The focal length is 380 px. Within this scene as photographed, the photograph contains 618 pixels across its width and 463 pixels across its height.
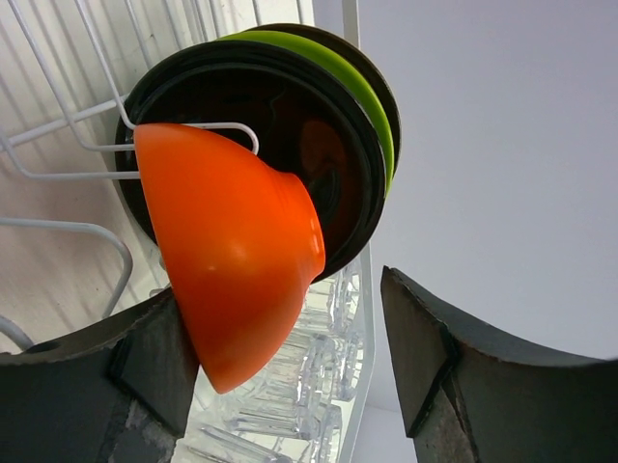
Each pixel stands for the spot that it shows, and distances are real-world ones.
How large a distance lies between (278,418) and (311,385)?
27mm

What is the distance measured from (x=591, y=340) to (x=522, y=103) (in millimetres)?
449

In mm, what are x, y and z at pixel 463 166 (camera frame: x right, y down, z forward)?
(221, -102, 561)

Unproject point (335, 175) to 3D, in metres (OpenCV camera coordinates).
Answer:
(0.011, -0.033, 0.210)

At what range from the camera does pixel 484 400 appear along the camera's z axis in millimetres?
66

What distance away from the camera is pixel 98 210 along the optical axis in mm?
203

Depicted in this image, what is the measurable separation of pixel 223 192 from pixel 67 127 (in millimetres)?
121

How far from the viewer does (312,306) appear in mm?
282

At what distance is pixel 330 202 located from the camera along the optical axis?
21.9 cm

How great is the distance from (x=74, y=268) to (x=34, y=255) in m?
0.02

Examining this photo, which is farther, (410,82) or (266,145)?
(410,82)

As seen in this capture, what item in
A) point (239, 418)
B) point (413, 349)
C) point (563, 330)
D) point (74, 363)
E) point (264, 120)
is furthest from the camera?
point (563, 330)

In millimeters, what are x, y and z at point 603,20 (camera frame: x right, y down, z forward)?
(321, -239, 417)

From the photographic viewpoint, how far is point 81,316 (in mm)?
198

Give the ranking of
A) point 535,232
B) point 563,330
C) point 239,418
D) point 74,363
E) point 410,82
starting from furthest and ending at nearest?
point 563,330 → point 535,232 → point 410,82 → point 239,418 → point 74,363

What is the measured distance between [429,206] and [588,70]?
26.8 centimetres

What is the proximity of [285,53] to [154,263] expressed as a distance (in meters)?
0.16

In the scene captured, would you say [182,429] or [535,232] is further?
[535,232]

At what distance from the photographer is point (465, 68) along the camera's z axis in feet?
1.60

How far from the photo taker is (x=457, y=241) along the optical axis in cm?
63.7

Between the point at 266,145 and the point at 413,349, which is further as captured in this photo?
the point at 266,145

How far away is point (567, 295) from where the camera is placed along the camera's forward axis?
624 millimetres

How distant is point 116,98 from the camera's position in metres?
0.18
